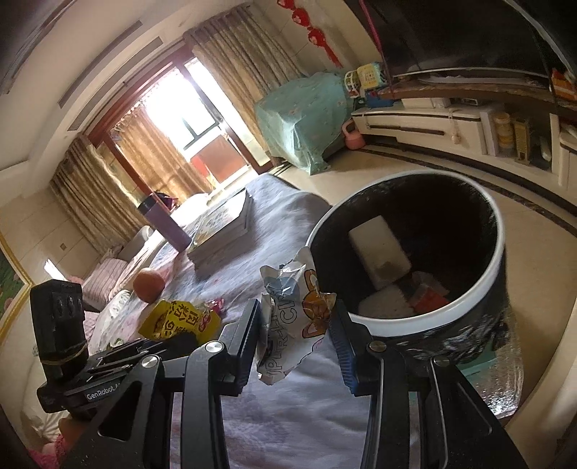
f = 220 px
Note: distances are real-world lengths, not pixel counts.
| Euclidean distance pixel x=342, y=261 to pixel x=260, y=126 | 7ft |
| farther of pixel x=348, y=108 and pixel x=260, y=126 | pixel x=260, y=126 |
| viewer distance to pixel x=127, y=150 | 8ft |
